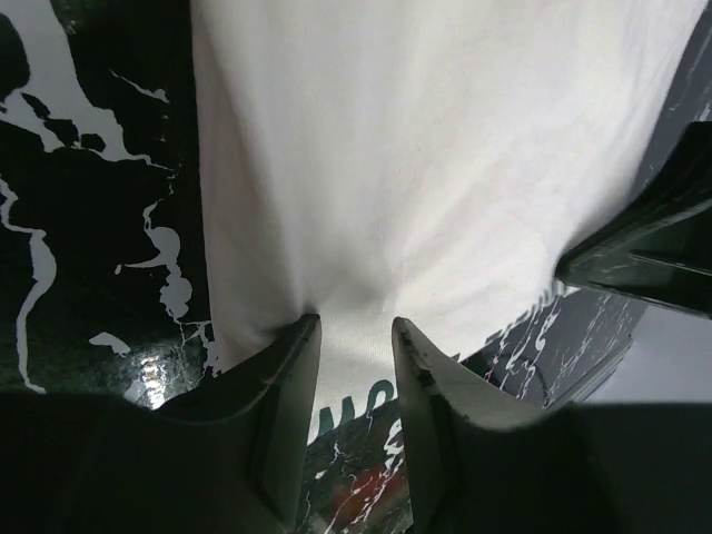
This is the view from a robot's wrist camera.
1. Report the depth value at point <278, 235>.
11.9 centimeters
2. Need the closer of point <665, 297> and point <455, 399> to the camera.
Point <455, 399>
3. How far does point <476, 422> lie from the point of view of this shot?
6.1 centimeters
